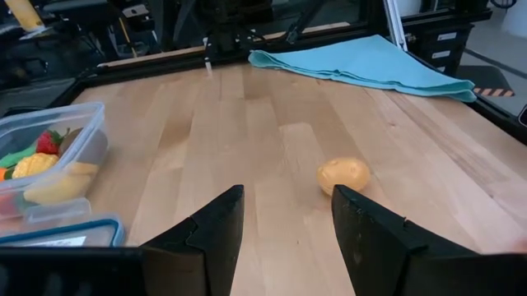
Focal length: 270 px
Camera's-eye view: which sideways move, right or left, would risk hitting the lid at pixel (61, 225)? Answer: left
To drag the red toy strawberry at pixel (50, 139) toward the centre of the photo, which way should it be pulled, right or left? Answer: right
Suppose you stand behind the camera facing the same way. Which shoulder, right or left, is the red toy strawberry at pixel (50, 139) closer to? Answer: left
